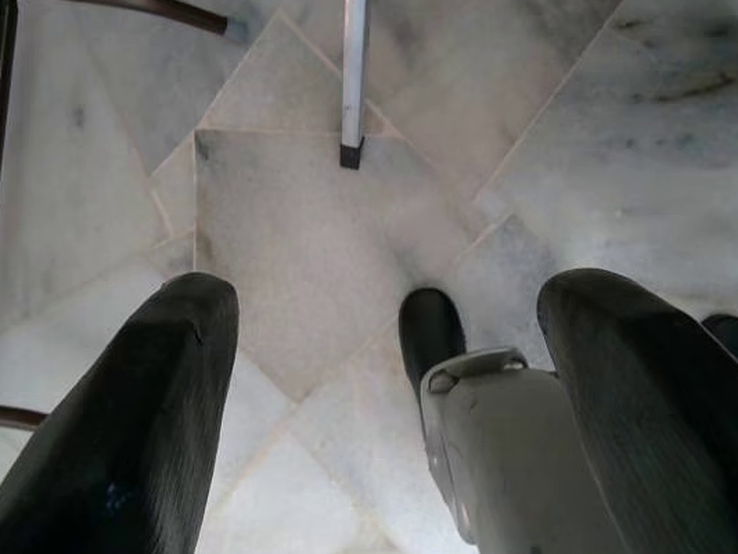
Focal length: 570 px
Determine the distance from the surface at <621, 266> to the surface at <464, 38>.
Answer: Around 30.7 centimetres, point to point.
What's the camera depth reading for the surface at <443, 201>?
Answer: About 62.1 centimetres from the camera.
What's the camera's distance to the surface at <611, 363>?
Answer: About 7.8 centimetres from the camera.
From the viewpoint of this shot, is the surface at <204, 189> under 80 centimetres away?
Answer: yes
what is distance of the surface at <558, 20> to the camera
Answer: Close to 60.6 centimetres.
The surface at <370, 184>: more than 97 centimetres from the lens or not?
Answer: no
